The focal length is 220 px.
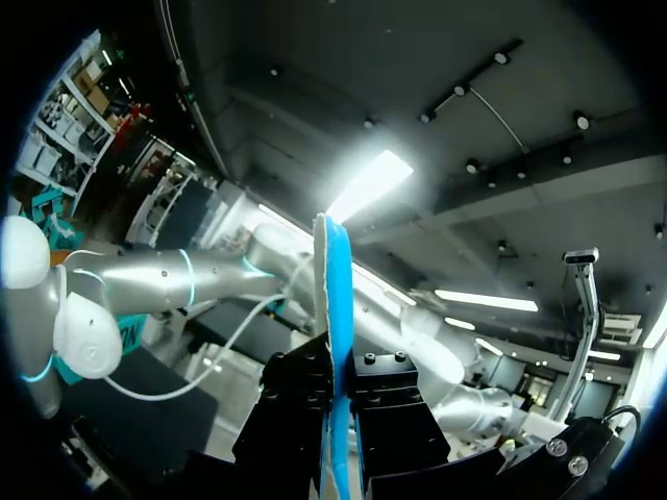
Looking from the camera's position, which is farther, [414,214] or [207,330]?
[414,214]

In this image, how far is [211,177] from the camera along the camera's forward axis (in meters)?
4.99

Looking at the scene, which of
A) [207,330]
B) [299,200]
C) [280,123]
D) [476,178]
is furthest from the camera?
[299,200]

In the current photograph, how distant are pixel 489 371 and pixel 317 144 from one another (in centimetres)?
786.7

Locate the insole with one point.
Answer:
(330,302)

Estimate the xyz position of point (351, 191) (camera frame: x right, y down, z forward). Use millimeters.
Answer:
(151, -791, 2615)

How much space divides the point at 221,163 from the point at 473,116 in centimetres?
550.6

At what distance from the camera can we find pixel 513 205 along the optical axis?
5.544 feet

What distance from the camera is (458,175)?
224.0 centimetres

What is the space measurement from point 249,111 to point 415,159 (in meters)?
3.06

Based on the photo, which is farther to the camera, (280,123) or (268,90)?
(280,123)

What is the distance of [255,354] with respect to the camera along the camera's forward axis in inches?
50.79

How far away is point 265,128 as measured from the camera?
342.9 cm

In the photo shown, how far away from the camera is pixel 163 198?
143.29 inches

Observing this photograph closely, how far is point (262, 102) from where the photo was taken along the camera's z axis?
281.9 cm

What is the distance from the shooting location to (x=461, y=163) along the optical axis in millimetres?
2064

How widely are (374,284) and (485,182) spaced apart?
3911 millimetres

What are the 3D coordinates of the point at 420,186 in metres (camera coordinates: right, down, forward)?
(1.112, -0.945, 2.781)
